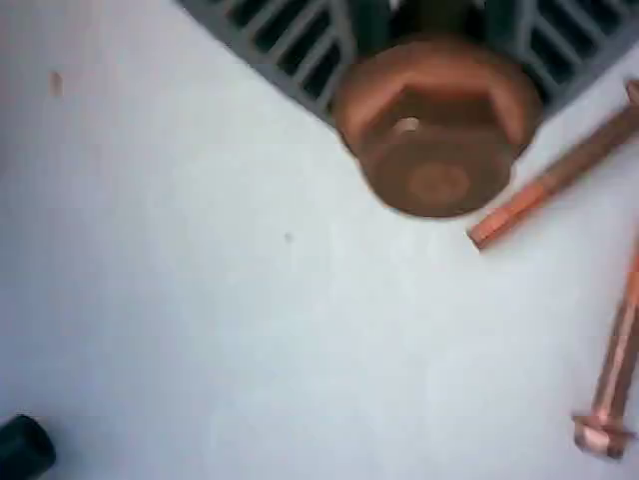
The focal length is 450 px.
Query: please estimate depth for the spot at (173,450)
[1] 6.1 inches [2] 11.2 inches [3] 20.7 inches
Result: [2] 11.2 inches
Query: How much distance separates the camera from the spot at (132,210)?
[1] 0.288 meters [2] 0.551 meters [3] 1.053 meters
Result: [1] 0.288 meters
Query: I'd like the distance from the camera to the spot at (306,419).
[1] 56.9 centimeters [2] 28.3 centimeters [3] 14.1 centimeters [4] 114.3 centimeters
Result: [2] 28.3 centimeters
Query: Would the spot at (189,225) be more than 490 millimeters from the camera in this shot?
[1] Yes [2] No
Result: [2] No
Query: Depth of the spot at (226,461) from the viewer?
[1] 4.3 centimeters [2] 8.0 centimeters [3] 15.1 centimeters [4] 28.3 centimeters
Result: [4] 28.3 centimeters
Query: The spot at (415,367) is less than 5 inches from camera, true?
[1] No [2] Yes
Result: [1] No
